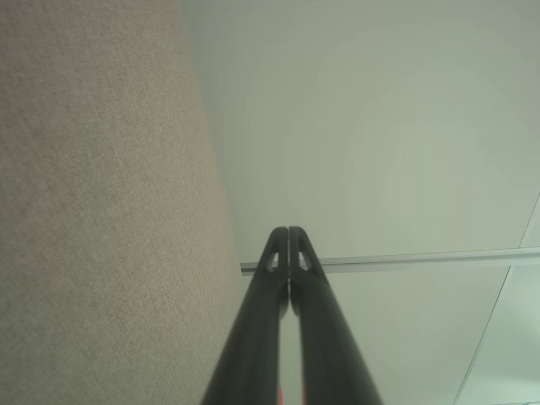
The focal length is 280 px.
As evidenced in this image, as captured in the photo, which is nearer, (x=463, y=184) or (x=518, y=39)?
(x=518, y=39)

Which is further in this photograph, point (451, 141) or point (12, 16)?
point (451, 141)

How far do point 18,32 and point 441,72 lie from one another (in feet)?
1.99

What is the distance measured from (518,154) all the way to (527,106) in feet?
0.34

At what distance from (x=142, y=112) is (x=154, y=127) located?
18 mm

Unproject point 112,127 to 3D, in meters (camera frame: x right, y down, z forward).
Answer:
(-0.107, -0.051, 0.196)

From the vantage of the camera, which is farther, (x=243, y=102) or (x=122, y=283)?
(x=243, y=102)

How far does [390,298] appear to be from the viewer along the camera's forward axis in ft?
2.70

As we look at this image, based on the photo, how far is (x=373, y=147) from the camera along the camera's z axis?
0.58m

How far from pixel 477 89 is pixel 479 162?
0.523 ft

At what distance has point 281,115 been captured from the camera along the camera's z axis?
60.5 centimetres

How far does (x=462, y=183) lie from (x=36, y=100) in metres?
0.71

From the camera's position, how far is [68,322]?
163 millimetres

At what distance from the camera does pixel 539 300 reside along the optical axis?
2.420ft

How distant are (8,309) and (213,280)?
0.25 metres

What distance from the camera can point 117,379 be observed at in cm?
19.9

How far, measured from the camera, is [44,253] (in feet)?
0.49

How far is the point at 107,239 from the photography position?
0.19 m

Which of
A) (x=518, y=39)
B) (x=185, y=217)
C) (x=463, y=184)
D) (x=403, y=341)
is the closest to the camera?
(x=185, y=217)

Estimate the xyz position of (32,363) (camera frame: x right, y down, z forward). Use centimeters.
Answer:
(-12.0, 8.1, 14.4)

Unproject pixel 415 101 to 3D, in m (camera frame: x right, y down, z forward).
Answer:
(0.288, -0.200, 0.524)

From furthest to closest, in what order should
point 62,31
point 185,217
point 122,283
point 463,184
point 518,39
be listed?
point 463,184
point 518,39
point 185,217
point 122,283
point 62,31

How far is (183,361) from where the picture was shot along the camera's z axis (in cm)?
28.2
